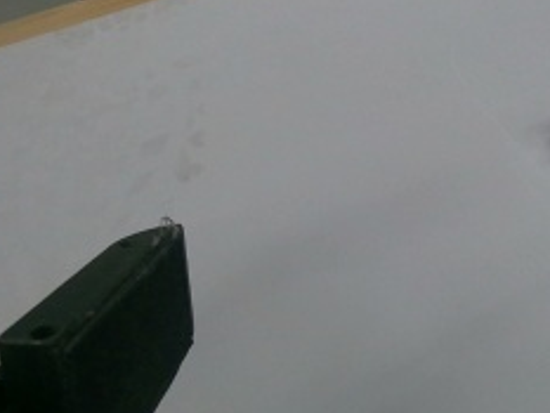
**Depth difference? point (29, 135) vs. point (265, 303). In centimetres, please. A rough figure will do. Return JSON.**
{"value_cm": 10}

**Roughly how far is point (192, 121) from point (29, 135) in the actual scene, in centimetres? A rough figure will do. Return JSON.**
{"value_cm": 9}

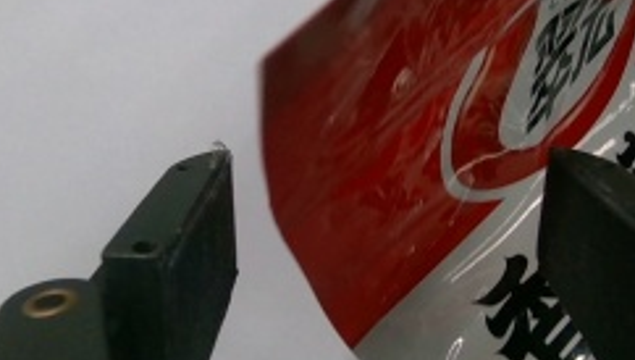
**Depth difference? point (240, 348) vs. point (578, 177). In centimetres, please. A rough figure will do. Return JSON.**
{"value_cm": 8}

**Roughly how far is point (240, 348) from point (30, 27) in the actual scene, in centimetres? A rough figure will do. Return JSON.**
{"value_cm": 20}

